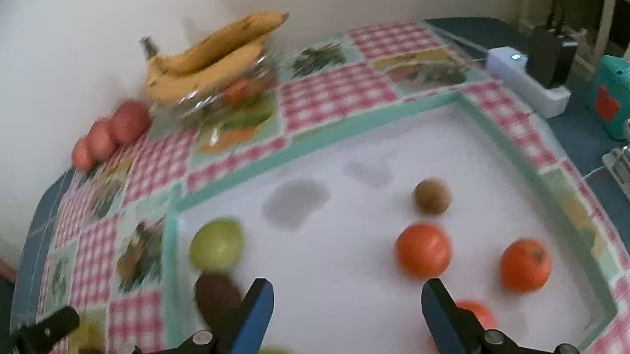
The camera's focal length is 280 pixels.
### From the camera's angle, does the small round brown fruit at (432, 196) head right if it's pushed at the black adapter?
Yes.

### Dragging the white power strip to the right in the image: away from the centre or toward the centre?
Away from the centre.

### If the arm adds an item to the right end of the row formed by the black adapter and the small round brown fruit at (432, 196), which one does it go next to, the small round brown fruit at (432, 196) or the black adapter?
The black adapter.

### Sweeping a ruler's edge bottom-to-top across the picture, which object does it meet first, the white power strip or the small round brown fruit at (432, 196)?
The small round brown fruit.

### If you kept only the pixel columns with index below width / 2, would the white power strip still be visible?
No.

